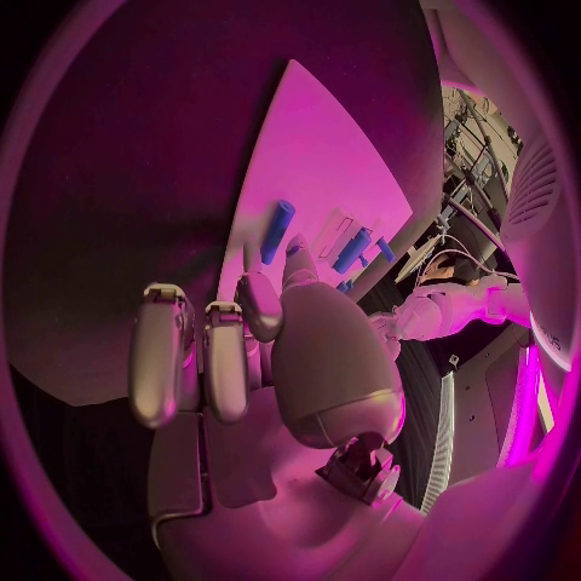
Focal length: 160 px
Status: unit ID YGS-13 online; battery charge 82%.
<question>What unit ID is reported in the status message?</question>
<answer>YGS-13</answer>
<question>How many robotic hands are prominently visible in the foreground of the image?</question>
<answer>One robotic hand</answer>
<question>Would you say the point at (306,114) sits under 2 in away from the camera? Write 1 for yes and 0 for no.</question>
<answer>0</answer>
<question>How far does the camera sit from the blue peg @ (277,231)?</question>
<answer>5.0 in</answer>
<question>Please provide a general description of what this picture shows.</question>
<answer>The picture shows a metallic robotic hand, seen through a round fisheye view under magenta lighting, reaching over a pale surface that holds several blue objects, with another robotic arm and some cluttered equipment to the right.</answer>
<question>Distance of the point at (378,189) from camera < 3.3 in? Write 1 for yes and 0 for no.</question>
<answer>0</answer>
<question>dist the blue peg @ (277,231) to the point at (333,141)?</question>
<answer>2.9 in</answer>
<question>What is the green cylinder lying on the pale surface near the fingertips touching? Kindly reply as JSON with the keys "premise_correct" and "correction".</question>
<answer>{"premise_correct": false, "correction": "The cylinder lying on the pale surface near the fingertips is blue, not green."}</answer>
